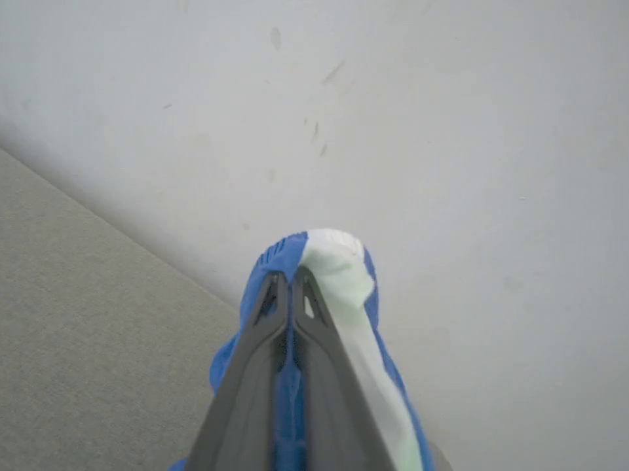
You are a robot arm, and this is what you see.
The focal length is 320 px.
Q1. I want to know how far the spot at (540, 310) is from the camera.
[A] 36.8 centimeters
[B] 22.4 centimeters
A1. A

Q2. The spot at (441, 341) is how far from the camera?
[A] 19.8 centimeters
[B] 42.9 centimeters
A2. B

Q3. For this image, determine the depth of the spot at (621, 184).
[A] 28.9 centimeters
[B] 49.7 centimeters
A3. A

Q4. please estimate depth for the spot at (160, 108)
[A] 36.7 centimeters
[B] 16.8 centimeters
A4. A

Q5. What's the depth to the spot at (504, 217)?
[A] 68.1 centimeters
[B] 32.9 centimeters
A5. B

